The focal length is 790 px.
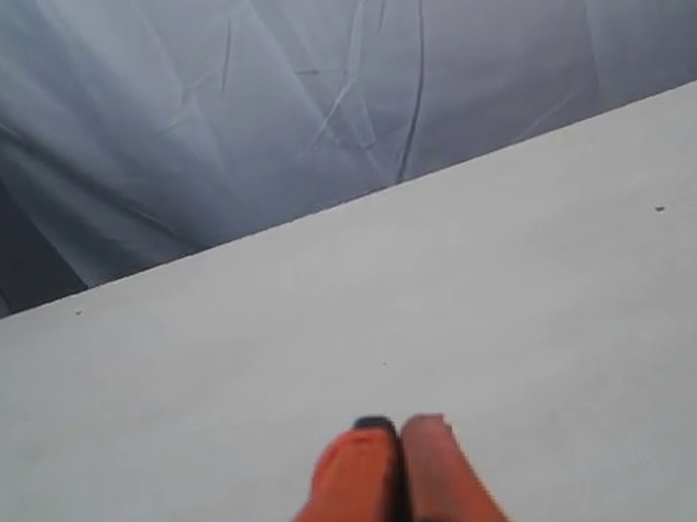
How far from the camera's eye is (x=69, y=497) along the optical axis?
45.2cm

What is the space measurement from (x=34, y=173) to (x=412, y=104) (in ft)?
1.353

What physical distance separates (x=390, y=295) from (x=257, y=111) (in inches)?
12.76

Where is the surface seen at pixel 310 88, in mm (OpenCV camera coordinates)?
(-38, -171, 786)

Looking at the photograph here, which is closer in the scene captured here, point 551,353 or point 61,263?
point 551,353

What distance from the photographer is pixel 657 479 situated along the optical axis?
0.342 m

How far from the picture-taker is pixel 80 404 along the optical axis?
53.6 cm

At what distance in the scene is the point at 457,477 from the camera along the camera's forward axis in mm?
95

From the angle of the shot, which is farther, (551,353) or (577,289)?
(577,289)

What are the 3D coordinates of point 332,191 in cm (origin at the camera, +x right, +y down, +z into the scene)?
(-1.7, -7.5, 84.5)

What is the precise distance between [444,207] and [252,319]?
18.6 centimetres

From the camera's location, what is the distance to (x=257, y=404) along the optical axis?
47.7 centimetres

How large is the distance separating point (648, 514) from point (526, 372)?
0.116 meters

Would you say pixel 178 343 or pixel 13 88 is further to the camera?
pixel 13 88

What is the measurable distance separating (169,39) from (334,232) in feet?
0.833

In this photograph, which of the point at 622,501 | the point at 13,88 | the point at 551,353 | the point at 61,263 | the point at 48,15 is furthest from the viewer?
the point at 61,263

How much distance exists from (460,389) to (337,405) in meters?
0.072

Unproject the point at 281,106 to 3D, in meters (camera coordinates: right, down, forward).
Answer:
(-0.067, -0.154, 0.792)

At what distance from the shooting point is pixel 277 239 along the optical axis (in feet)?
2.229

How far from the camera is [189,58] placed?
2.488ft

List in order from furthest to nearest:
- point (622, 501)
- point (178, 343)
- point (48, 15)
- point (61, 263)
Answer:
point (61, 263) → point (48, 15) → point (178, 343) → point (622, 501)

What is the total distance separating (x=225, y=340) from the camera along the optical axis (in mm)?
557

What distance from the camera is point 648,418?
37.5 cm
